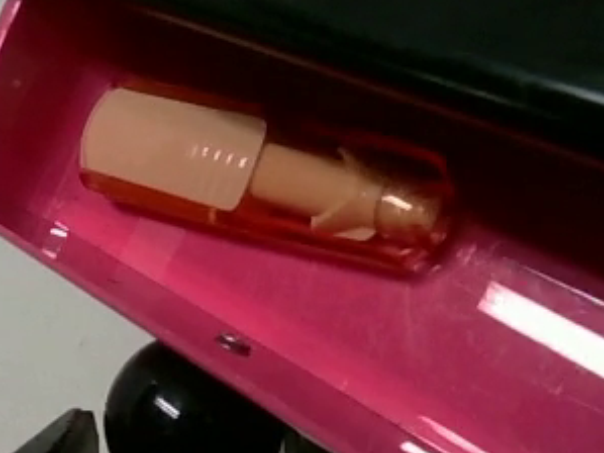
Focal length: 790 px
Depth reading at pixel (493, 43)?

~8.7 centimeters

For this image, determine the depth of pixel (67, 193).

~18.3 centimeters

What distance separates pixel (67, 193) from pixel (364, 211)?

~8.1 centimeters

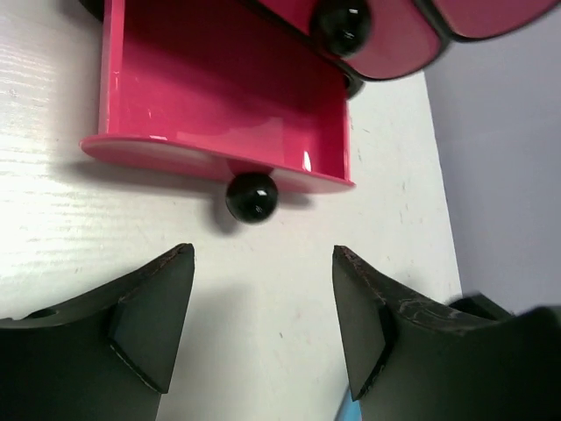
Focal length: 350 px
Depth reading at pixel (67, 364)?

~6.0 centimeters

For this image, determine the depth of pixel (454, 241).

~57.7 centimeters

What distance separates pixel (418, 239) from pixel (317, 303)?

~22.9 centimeters

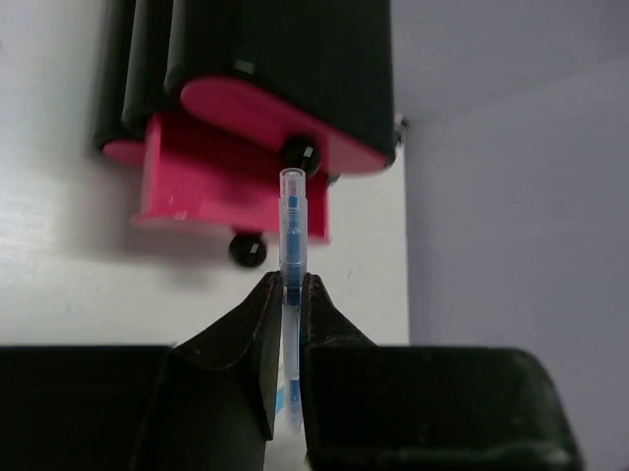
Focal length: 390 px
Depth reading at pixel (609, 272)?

~51.8 centimeters

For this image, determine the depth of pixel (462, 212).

~67.2 centimeters

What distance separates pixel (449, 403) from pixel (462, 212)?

~69.4 centimeters

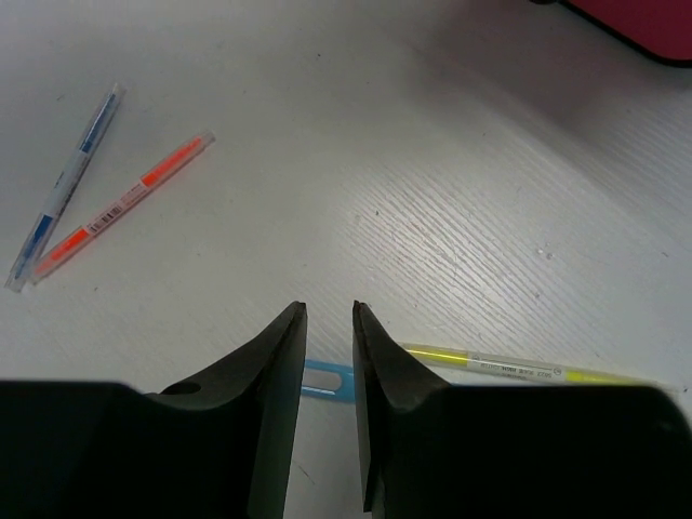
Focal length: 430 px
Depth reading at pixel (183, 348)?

~25.1 centimeters

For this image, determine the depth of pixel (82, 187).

~28.2 centimeters

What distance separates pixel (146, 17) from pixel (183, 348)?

~23.7 centimeters

